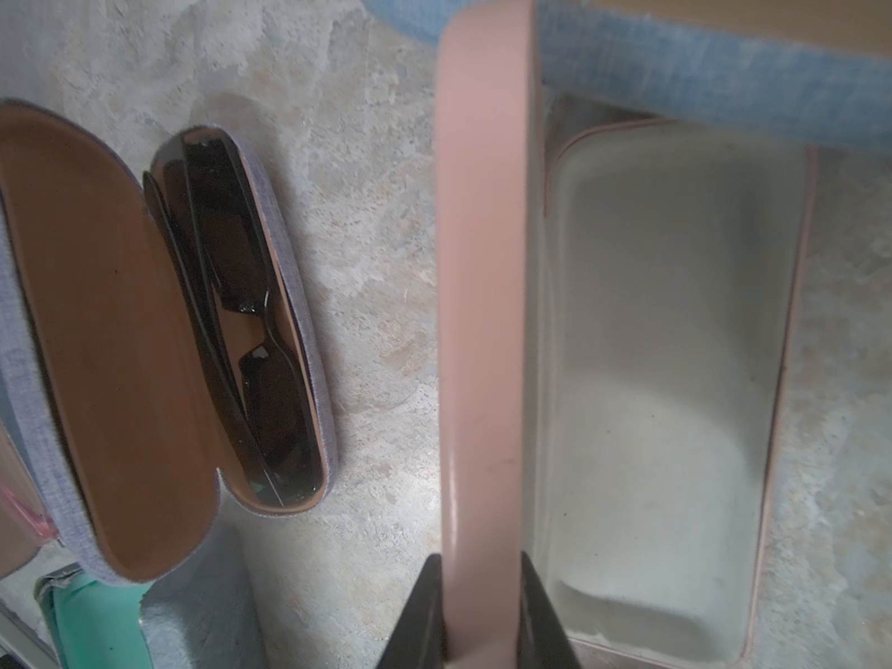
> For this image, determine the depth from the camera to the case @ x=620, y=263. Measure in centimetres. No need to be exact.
13 cm
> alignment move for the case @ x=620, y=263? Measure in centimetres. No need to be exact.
right 5 cm and up 5 cm
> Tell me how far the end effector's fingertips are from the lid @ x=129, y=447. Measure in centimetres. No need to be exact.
14 cm
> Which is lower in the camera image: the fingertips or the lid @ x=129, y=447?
the fingertips
